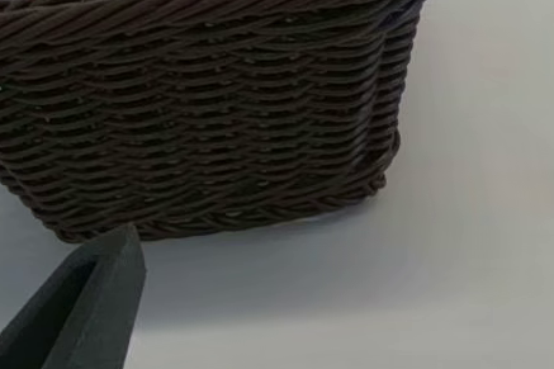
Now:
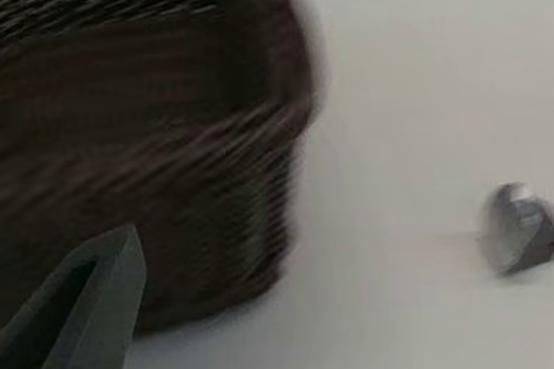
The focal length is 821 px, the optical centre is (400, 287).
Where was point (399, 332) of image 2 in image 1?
[501, 246]
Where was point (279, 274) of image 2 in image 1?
[380, 182]
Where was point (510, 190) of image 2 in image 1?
out of view
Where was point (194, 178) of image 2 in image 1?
[311, 11]
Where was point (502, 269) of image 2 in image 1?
out of view
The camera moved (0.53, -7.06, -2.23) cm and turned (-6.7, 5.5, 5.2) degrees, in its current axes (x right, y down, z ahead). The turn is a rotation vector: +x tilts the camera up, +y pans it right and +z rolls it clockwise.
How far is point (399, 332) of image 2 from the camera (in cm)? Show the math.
Same point in image 1: (501, 246)
Lens distortion: small
With the camera's turn undone = (501, 246) rotated by (6.7, -5.5, -5.2) degrees = (414, 144)
Parallax in y = 144 − 332 = -188 px
Pixels from centre = 144 − 287 = -143 px
Depth = (focal length × move down − pixels from centre × move ahead) ÷ parallax = (821 × (-7.06) − (-143) × (-2.23)) ÷ (-188) = (-5796.26 − 318.89) ÷ (-188) = -6115.15 ÷ (-188) = 32.5 cm
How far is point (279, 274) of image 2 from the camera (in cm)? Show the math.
Same point in image 1: (380, 182)
Lens distortion: small
With the camera's turn undone = (380, 182) rotated by (6.7, -5.5, -5.2) degrees = (285, 87)
Parallax in y = 87 − 274 = -187 px
Pixels from centre = 87 − 287 = -200 px
Depth = (focal length × move down − pixels from centre × move ahead) ÷ parallax = (821 × (-7.06) − (-200) × (-2.23)) ÷ (-187) = (-5796.26 − 446) ÷ (-187) = -6242.26 ÷ (-187) = 33.4 cm
